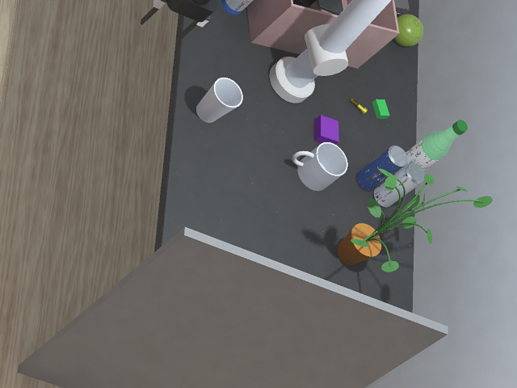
The distance of the mug near (321,166) from the cup near (220,100) is about 0.28 m.
The distance from the camera to the bottle near (435,145) comes out to 4.71 m.
The range from the camera to the can near (409,179) is 4.65 m.
The distance of the can near (409,179) from the bottle near (435,145) is about 0.12 m.
